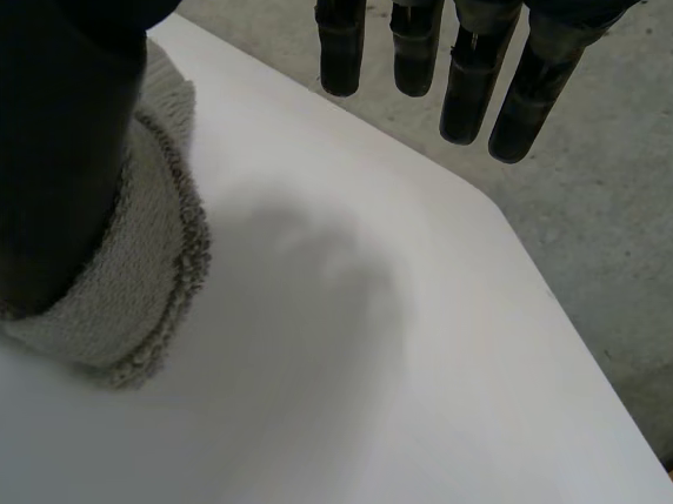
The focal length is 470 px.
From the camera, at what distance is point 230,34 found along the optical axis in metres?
0.519

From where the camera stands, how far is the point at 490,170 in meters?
0.577

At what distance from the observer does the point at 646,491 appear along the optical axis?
0.210 m

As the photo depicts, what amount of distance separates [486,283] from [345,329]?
0.163 meters

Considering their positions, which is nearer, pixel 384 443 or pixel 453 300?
pixel 384 443

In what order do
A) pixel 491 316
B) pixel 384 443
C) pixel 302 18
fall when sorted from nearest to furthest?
pixel 384 443 → pixel 491 316 → pixel 302 18

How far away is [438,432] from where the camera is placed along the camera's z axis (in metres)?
0.159

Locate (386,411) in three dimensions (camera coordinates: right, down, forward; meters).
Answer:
(0.016, 0.053, 0.152)

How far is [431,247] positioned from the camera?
303mm

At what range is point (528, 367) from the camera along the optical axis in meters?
0.240

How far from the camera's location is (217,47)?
1.563 ft

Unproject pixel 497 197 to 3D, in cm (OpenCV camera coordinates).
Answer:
(20.2, -6.8, 59.0)

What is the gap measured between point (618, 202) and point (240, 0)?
51.0 centimetres

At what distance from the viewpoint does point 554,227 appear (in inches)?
23.85

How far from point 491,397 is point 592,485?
0.168 feet

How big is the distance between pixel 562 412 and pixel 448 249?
130 mm

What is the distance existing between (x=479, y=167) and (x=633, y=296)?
0.296 m

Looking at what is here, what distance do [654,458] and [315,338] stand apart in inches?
8.06

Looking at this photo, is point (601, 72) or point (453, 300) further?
point (601, 72)

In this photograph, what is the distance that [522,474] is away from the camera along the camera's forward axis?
167 mm

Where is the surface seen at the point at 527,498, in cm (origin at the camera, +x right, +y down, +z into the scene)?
(6.5, 8.5, 15.8)

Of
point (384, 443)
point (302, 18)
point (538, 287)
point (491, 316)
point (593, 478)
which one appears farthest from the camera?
point (302, 18)
